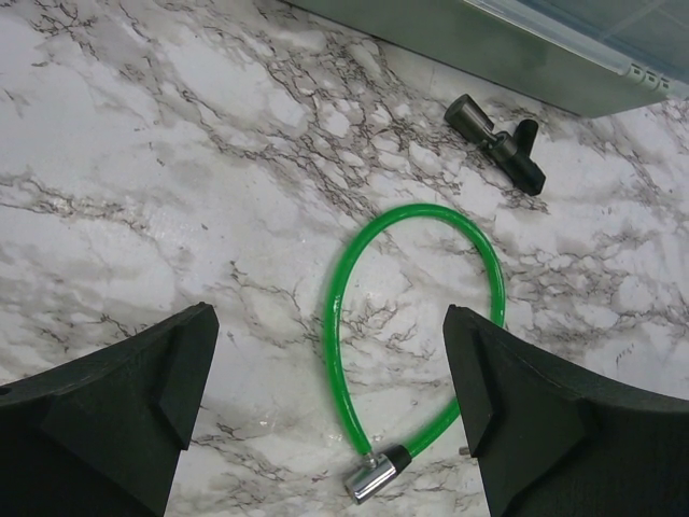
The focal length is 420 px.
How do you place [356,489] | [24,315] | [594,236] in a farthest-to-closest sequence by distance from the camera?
[594,236] > [356,489] > [24,315]

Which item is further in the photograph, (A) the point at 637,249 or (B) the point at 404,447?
(A) the point at 637,249

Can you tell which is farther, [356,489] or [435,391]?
[435,391]

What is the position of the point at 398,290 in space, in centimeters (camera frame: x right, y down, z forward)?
(4.5, 2.4, 37.5)

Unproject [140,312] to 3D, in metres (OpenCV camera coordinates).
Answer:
(-0.143, 0.034, 0.289)

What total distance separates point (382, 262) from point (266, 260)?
0.10 m

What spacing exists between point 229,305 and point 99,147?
0.14 metres

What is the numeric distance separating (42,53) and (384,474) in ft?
1.27

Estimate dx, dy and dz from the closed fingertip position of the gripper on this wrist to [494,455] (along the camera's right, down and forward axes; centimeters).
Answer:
(4.4, 3.0, -4.3)

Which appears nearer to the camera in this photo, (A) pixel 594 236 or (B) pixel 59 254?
(B) pixel 59 254

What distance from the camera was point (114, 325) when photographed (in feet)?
0.93

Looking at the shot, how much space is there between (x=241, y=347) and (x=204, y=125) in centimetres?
16.8

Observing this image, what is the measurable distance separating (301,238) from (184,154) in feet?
0.35

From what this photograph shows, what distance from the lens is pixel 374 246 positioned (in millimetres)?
366

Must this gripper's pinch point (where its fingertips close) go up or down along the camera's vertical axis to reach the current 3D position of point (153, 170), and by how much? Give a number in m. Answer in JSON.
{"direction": "up", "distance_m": 0.084}

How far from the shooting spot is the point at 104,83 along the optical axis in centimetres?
28.5

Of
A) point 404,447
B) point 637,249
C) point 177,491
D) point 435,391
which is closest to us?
point 177,491

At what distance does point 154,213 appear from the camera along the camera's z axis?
295 millimetres

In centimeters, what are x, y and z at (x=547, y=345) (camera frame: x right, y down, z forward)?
(21.3, 8.7, 44.8)

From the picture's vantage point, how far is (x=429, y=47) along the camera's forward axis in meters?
0.37

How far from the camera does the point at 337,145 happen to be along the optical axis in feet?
1.17

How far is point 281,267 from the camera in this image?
332 millimetres

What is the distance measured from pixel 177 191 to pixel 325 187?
0.378 feet

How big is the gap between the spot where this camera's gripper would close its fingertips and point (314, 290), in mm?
194

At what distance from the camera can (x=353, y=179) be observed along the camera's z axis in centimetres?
36.0

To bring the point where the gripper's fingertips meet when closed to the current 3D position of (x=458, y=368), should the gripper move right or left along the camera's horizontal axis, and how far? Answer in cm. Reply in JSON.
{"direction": "right", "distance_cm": 4.1}

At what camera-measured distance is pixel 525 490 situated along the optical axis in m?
0.09
